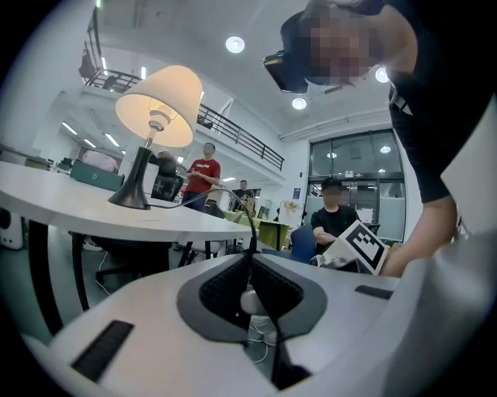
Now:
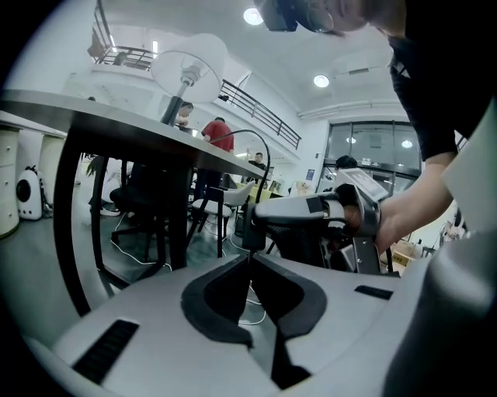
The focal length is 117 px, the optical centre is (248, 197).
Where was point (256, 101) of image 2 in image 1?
[239, 127]
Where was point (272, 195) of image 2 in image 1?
[261, 222]
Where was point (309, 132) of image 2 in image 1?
[291, 152]
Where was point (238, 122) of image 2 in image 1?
[223, 148]
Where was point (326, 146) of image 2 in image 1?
[309, 164]
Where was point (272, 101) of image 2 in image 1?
[254, 127]
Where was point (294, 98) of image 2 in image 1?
[275, 121]
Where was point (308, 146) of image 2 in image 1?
[292, 166]
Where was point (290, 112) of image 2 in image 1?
[272, 135]
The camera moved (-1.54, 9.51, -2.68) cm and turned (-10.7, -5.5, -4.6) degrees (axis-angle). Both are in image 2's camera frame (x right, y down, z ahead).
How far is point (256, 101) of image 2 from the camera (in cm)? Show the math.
In image 1: (239, 127)
Lens distortion: too large to triangulate
Estimated depth ≈ 326.0 cm
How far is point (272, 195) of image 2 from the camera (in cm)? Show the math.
In image 1: (261, 222)
Lens distortion: small
Corrected for the turn = (261, 222) rotated by (10.7, 5.5, 4.6) degrees = (271, 201)
Shift in y = 201 - 195 = 6 px, too small to triangulate
Estimated depth ≈ 131.9 cm
